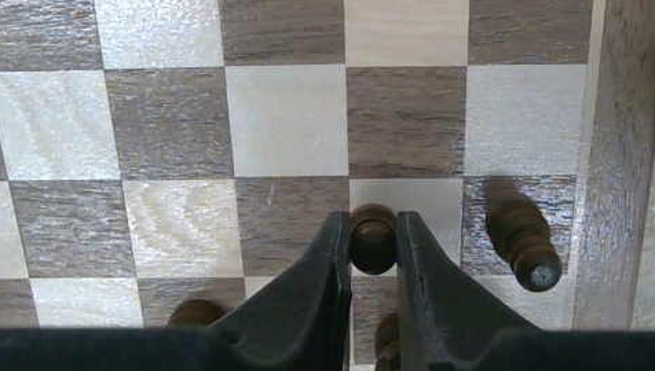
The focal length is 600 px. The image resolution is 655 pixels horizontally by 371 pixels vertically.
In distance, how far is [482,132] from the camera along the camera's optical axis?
153mm

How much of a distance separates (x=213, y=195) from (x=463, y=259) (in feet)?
0.232

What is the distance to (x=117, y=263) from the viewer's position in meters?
0.174

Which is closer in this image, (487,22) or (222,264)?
(487,22)

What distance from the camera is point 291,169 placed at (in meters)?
0.161

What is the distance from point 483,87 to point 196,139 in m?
0.076

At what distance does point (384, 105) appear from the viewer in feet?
0.501

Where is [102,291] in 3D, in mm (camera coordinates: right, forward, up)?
(-64, 178, -30)

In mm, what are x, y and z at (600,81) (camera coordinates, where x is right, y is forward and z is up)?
(70, 146, 27)

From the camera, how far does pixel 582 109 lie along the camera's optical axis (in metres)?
0.149

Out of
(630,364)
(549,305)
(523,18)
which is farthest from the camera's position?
(549,305)

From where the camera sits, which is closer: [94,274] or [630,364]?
[630,364]

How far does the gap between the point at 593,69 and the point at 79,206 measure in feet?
0.464

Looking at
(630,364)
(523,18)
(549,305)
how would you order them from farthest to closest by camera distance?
(549,305) → (523,18) → (630,364)

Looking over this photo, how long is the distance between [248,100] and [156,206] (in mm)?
40

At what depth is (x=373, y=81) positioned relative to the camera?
0.151m

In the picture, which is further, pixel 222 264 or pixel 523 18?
pixel 222 264

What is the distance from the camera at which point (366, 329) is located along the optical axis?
17.6cm

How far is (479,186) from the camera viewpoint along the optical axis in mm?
159

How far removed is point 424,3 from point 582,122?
0.052 m

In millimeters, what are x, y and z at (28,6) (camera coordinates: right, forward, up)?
(-73, 151, 44)

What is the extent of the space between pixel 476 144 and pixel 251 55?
0.062 metres

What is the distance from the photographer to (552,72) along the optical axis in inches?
5.76
